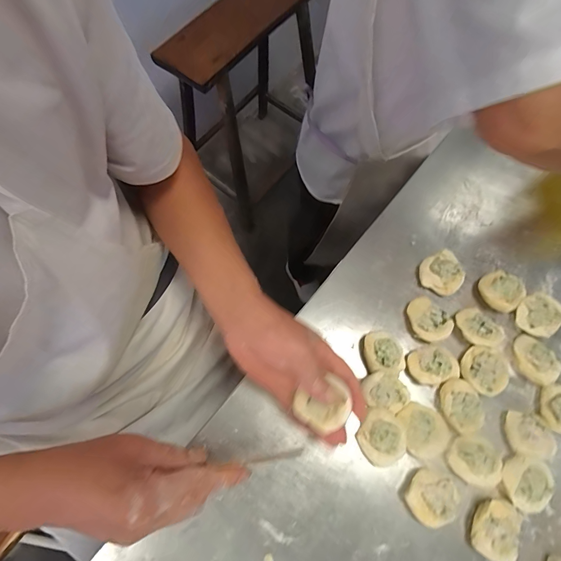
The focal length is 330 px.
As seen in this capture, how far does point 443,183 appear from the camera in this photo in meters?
0.52

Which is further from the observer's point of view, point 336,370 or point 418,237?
point 418,237

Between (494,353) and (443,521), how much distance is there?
19.5 cm

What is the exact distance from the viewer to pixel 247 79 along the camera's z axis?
47.36 inches

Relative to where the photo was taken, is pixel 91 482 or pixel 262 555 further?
pixel 262 555

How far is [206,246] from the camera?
36.9 centimetres

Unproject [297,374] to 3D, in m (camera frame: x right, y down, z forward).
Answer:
(0.016, 0.088, 0.313)

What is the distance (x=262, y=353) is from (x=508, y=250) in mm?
403

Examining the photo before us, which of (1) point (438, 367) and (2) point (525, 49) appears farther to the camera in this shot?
(1) point (438, 367)

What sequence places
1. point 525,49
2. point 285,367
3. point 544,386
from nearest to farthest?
1. point 525,49
2. point 285,367
3. point 544,386

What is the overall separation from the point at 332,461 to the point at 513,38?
0.42 metres

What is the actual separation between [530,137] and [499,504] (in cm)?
36.3

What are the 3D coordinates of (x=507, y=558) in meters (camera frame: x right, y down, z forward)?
(0.230, 0.281, 0.337)

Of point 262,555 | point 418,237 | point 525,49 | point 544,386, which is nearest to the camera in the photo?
point 525,49

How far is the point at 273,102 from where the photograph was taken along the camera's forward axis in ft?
5.07

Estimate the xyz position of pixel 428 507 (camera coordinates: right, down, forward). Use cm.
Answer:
(15.6, 23.9, 35.2)

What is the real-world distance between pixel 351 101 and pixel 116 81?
36.5cm

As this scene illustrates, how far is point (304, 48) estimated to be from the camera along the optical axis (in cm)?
104.0

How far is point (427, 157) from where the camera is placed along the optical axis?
1.786 feet

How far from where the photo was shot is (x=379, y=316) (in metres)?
0.45

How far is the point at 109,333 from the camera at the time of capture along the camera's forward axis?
322 mm

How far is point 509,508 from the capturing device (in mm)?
352

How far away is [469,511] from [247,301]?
33.9 centimetres
